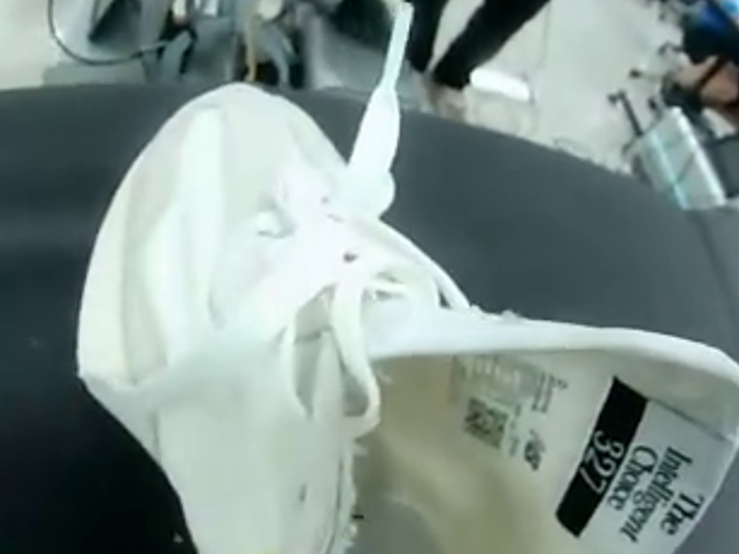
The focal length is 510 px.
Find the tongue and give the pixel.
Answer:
(564,444)

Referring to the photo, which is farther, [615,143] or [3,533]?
[615,143]

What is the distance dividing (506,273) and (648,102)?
2.57m

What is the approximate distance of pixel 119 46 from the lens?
0.84 meters

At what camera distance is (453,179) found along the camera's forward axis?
0.30 metres

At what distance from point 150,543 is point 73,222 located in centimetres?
14.9

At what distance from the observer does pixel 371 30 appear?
105.4 centimetres

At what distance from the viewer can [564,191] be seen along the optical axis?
330 millimetres

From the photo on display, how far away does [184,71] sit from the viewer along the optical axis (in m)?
1.01

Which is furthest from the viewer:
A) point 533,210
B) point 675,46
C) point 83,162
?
point 675,46

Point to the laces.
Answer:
(330, 290)

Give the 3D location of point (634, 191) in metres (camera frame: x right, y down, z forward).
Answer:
(0.214, -0.076, 0.370)

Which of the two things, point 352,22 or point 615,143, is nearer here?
point 352,22

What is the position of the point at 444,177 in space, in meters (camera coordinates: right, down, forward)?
(0.044, -0.059, 0.294)

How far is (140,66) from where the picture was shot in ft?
2.83

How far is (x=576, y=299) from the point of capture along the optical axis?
0.934 ft

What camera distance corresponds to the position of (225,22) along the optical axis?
918 mm

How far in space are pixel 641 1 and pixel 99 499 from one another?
4.75m

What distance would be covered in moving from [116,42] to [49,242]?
0.87 metres
